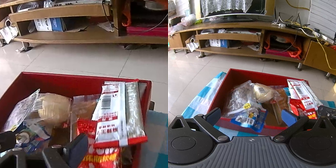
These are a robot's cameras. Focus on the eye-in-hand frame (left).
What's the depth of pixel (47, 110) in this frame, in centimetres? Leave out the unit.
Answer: 28.1
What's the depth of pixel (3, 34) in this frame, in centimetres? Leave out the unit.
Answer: 123.1
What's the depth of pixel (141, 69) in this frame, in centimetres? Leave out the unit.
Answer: 82.6
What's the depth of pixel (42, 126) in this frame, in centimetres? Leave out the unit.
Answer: 29.1
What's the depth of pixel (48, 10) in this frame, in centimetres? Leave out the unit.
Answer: 89.3
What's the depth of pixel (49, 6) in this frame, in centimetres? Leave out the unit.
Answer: 89.4
